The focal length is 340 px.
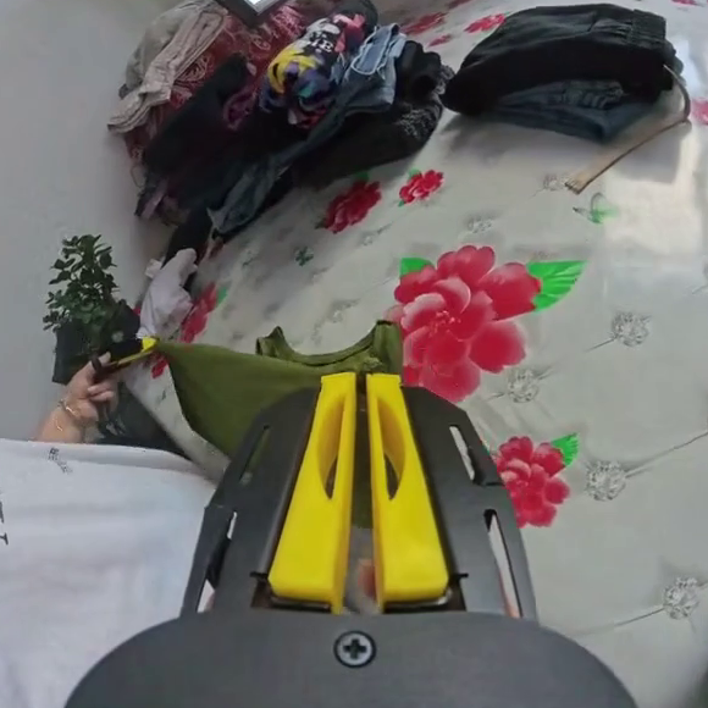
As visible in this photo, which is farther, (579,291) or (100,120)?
(100,120)

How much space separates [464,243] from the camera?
51.5 cm

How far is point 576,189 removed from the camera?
0.425 metres

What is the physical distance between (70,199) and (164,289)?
93.6 cm

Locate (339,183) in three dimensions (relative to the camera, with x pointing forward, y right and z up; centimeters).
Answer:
(86.3, -3.5, 45.7)

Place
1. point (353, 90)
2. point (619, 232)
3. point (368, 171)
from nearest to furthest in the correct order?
point (619, 232), point (353, 90), point (368, 171)

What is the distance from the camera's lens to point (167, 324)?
3.773 ft

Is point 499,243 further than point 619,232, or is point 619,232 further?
point 499,243

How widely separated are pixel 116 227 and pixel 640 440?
2108mm

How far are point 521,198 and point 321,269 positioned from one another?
0.424 meters

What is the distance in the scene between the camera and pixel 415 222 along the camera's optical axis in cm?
61.0

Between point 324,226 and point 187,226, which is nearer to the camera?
point 324,226

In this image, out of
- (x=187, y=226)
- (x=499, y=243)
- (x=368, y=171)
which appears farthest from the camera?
(x=187, y=226)

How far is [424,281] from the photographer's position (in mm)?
532

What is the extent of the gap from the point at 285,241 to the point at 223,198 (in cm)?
37.2

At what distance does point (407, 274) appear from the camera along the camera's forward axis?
0.565m

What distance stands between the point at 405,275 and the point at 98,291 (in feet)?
4.325

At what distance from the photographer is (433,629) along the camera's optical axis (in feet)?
0.143

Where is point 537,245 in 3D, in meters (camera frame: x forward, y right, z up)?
(0.432, 0.256, 0.154)

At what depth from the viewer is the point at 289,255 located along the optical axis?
2.798 ft

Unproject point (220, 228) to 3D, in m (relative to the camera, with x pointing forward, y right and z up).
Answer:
(1.150, -0.479, 0.461)

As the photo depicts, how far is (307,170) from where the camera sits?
2.941 ft

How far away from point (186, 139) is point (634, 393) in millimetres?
1190
